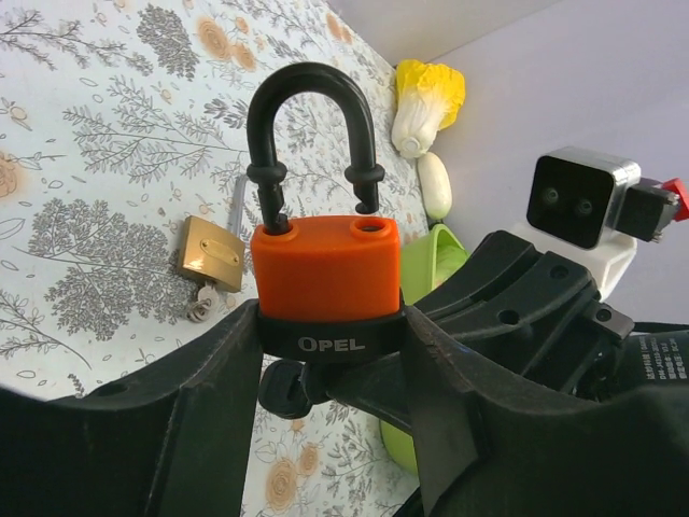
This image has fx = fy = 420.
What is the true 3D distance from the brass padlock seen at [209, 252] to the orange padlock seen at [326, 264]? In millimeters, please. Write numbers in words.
Two hundred twenty-seven millimetres.

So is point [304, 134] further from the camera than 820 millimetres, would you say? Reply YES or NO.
NO.

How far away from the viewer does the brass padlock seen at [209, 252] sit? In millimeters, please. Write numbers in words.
Three hundred twenty-three millimetres.

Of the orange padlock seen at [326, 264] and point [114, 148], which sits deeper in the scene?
Point [114, 148].

